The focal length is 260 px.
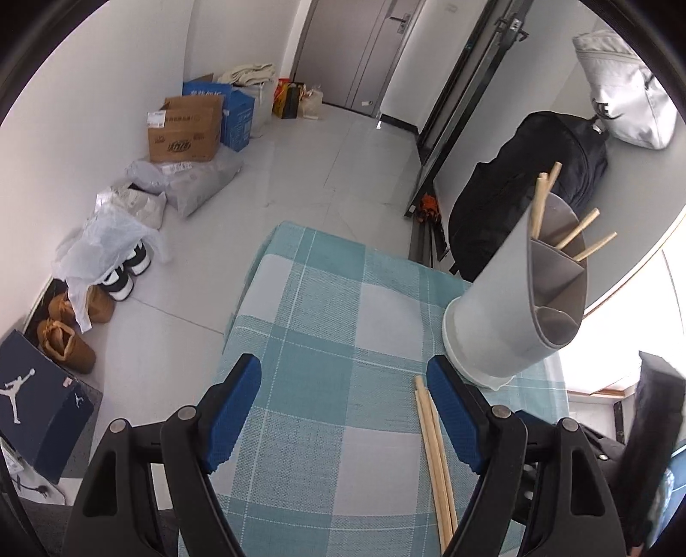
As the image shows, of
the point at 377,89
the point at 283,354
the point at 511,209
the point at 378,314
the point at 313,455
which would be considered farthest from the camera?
the point at 377,89

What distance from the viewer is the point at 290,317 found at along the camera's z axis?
229mm

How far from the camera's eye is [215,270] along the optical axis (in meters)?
0.719

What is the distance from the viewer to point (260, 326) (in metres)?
0.215

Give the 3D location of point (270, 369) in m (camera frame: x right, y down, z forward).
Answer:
(-0.056, 0.060, 0.197)

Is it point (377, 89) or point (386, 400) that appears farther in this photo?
point (377, 89)

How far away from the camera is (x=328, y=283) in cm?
26.4

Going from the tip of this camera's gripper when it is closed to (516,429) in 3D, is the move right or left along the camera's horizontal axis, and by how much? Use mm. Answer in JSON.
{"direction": "right", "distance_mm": 53}

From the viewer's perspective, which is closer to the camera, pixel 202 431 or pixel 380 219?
pixel 202 431

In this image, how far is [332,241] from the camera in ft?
0.984

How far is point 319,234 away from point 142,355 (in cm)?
57.2

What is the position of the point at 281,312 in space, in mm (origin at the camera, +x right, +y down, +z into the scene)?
(-54, 18, 229)

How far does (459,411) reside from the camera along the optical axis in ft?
0.253

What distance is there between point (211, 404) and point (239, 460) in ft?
0.373

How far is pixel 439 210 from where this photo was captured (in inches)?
44.67

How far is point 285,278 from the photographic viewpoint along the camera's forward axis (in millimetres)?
252

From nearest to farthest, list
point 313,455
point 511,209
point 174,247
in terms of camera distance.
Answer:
point 313,455, point 511,209, point 174,247

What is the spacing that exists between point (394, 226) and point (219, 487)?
3.526ft

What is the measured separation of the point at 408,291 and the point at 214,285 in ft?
1.947

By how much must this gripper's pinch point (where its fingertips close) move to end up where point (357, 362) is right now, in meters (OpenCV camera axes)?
(0.014, 0.026, 0.095)

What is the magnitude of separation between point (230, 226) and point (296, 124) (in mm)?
1076

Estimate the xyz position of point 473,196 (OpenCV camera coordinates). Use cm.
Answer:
(32.5, -24.0, 56.9)

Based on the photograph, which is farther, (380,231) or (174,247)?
(380,231)

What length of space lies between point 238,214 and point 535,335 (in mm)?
931

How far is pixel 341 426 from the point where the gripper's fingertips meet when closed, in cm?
9.1

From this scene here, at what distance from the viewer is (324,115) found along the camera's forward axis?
5.590 ft

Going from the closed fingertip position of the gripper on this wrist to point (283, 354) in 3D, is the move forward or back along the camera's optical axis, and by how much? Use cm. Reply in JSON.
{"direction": "forward", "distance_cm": 7.8}
